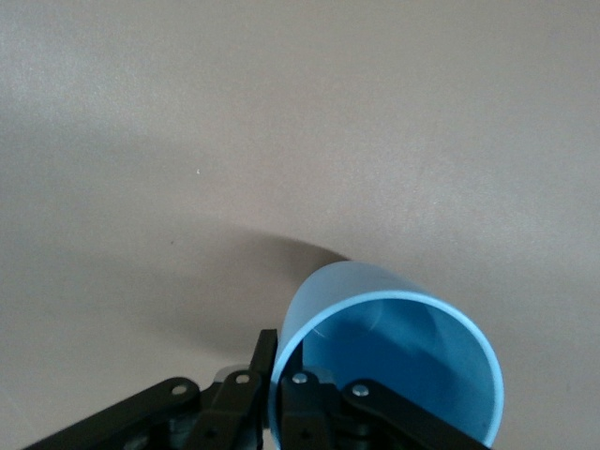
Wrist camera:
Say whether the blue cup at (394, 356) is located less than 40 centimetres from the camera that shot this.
Yes.
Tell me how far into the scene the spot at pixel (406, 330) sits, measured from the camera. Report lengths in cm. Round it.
~19 centimetres.
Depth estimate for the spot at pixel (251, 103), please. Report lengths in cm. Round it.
~19 centimetres.
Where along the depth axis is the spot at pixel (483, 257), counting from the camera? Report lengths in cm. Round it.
~22 centimetres.
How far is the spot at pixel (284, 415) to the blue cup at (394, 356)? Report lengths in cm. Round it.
~11 centimetres.
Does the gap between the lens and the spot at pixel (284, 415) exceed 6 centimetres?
Yes.
